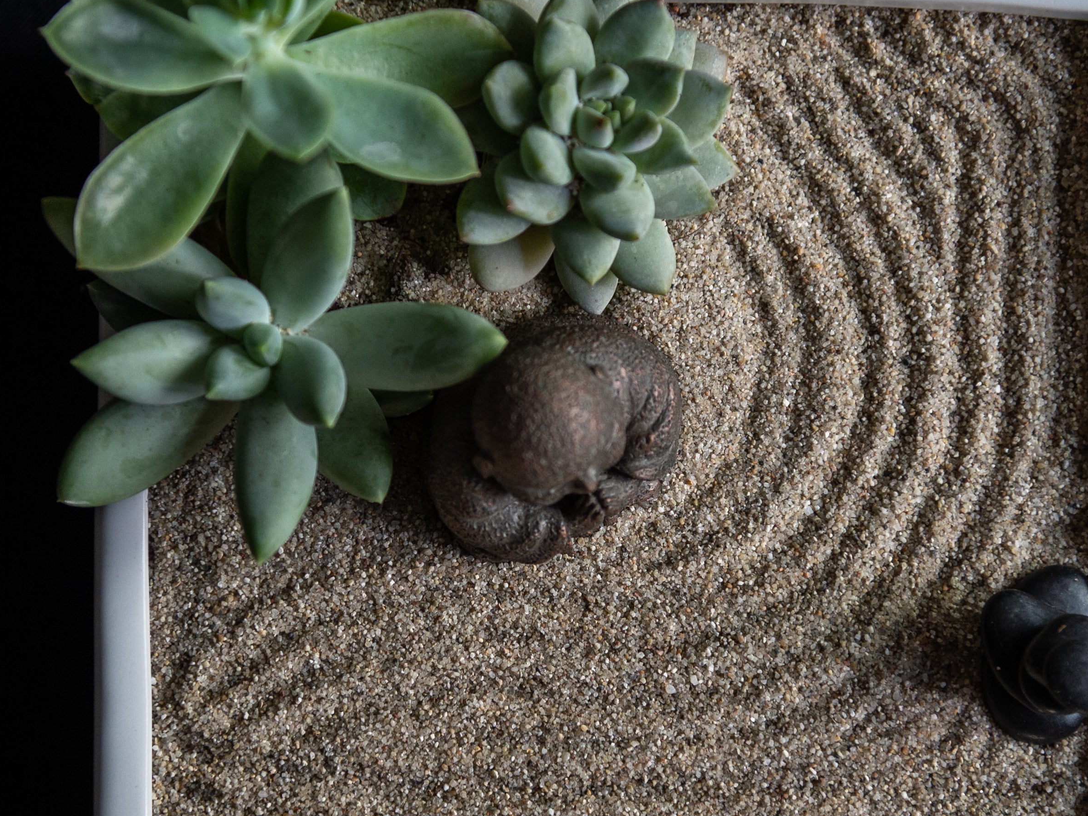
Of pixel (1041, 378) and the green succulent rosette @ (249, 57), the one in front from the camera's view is the green succulent rosette @ (249, 57).
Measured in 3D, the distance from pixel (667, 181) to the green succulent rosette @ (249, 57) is 8 centimeters.
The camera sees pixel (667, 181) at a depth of 31 centimeters.
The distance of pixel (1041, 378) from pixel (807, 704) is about 8 centimeters.
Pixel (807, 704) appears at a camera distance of 33 centimeters.
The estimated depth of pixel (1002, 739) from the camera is 33 centimeters.
